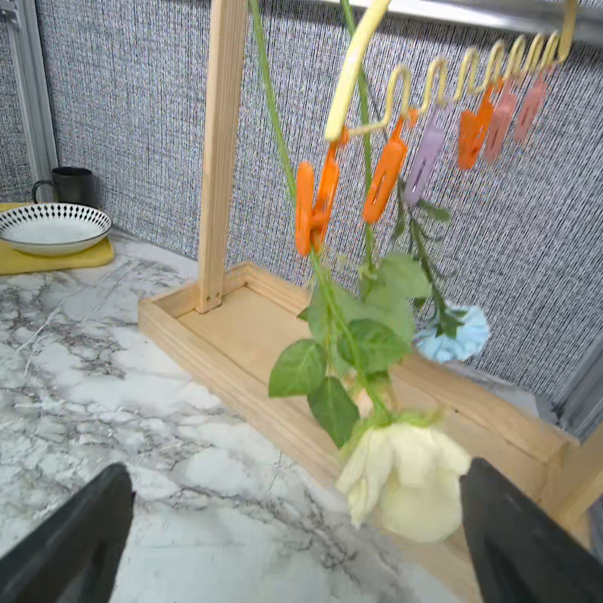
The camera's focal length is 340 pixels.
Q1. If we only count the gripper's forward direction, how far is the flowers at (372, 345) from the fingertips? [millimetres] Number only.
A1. 141

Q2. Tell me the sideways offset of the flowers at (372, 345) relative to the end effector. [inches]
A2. 2.1 to the right

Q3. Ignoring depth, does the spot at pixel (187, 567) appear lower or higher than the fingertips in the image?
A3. lower

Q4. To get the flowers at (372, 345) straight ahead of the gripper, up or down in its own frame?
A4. down

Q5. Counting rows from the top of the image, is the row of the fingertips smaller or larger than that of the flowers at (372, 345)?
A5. larger

